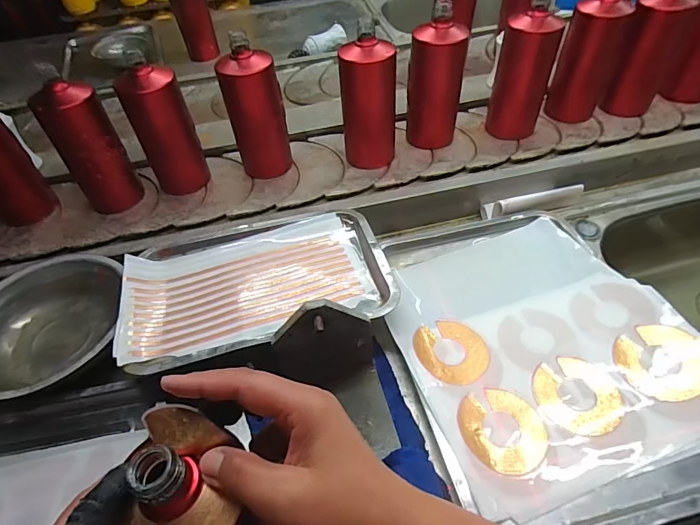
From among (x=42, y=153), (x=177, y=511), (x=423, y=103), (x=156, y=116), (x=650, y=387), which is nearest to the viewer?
(x=177, y=511)

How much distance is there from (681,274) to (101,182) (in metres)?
1.170

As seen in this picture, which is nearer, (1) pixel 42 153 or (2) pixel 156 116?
(2) pixel 156 116

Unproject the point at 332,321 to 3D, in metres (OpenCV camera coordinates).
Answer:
(-0.016, 0.054, 0.393)

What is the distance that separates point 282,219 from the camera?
23.60 inches

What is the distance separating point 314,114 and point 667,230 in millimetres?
1444

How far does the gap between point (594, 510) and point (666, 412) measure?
12.9 cm

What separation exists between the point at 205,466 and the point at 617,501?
0.353 meters

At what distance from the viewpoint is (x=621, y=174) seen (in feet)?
2.302

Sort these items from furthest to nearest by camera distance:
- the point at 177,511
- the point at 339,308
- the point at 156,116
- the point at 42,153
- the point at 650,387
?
the point at 42,153, the point at 156,116, the point at 650,387, the point at 339,308, the point at 177,511

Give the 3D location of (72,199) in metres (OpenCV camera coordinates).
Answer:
(-0.459, -0.105, 0.703)

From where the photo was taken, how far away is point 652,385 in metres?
0.440

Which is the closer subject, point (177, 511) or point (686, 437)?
point (177, 511)

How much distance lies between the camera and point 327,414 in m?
0.226

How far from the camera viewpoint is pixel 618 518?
1.158 feet

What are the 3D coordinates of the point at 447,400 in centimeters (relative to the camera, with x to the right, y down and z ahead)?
(9.9, 14.1, 44.0)

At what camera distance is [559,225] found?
1.982 feet

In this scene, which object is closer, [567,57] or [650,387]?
[650,387]

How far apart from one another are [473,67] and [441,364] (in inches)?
28.99

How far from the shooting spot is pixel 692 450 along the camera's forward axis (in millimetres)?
395

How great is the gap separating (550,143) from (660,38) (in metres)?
0.243

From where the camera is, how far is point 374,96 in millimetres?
627

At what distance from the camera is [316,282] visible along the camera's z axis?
50.8cm
